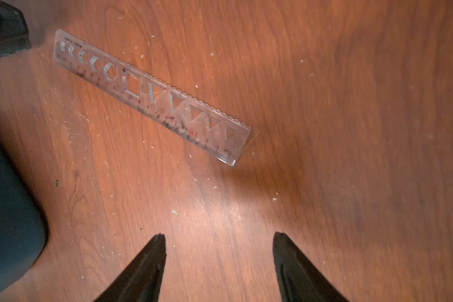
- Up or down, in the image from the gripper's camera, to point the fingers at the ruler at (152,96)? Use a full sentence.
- Going by the hand-eye camera, the hand must shift toward the ruler at (152,96) up.
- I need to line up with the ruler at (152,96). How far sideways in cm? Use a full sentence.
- The sideways correction needed to align the end effector with the ruler at (152,96) is 5.9 cm left.
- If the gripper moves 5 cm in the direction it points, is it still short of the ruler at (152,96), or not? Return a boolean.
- true
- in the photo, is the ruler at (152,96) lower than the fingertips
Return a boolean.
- False.
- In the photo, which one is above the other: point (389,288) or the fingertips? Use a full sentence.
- In the photo, the fingertips are above point (389,288).
